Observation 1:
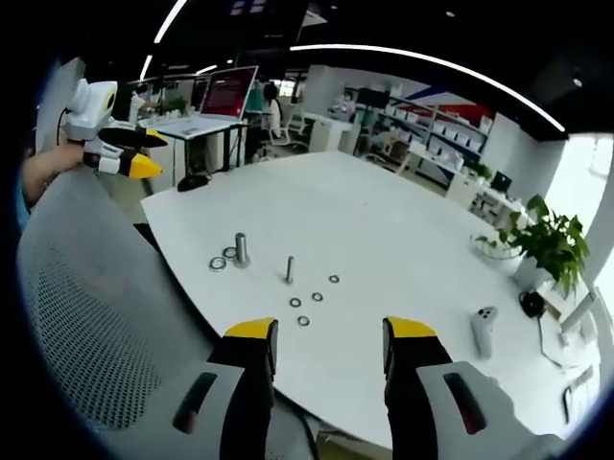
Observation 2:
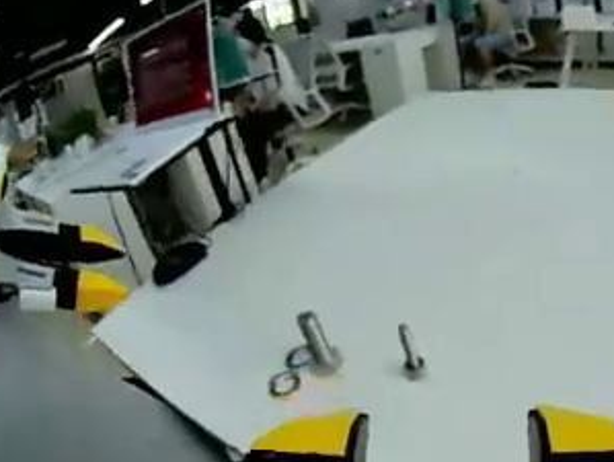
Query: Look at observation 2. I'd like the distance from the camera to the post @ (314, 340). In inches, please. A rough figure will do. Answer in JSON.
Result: {"answer_in": 16}
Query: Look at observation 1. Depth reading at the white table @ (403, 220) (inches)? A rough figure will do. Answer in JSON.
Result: {"answer_in": 26}
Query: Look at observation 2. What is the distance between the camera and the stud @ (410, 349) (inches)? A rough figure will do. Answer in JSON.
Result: {"answer_in": 15}
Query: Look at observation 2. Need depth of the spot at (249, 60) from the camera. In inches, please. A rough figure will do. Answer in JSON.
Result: {"answer_in": 103}
